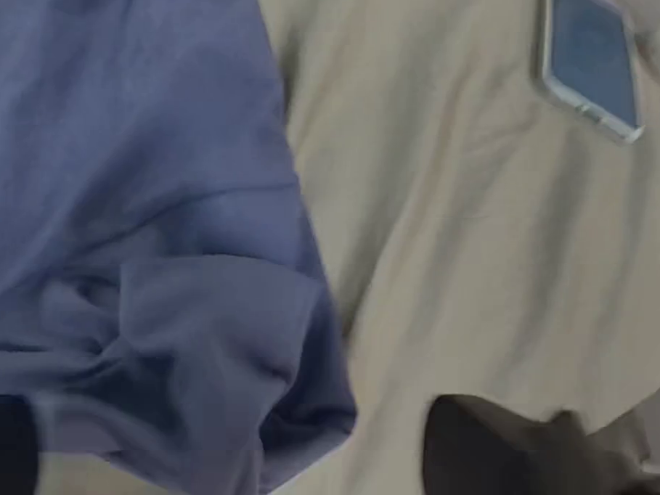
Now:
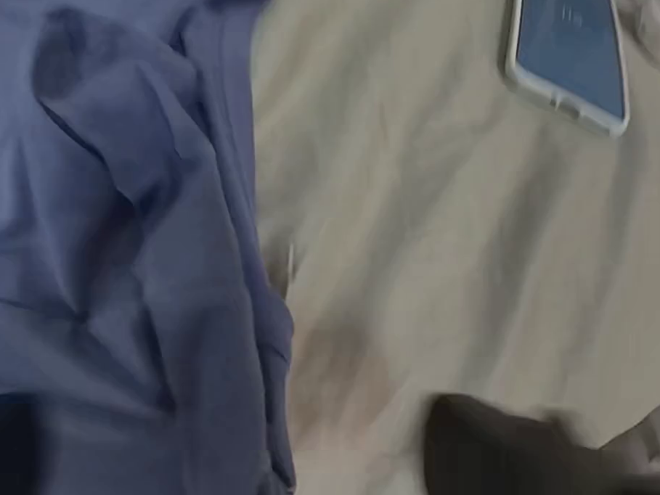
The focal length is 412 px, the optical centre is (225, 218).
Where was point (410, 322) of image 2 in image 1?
[471, 295]
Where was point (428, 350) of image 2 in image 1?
[487, 320]
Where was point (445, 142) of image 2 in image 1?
[491, 138]
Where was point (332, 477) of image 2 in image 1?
[409, 440]
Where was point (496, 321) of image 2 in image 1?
[541, 296]
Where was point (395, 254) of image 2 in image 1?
[456, 233]
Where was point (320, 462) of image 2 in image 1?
[397, 426]
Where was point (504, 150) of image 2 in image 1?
[540, 149]
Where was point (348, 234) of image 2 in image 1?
[415, 214]
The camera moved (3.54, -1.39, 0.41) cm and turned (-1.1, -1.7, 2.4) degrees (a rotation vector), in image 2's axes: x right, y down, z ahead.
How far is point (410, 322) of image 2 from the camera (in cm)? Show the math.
Same point in image 1: (471, 295)
Lens distortion: too large to triangulate
Estimated depth ~ 13.4 cm
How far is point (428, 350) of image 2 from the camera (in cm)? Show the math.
Same point in image 1: (487, 320)
Lens distortion: too large to triangulate
Estimated depth ~ 12.9 cm
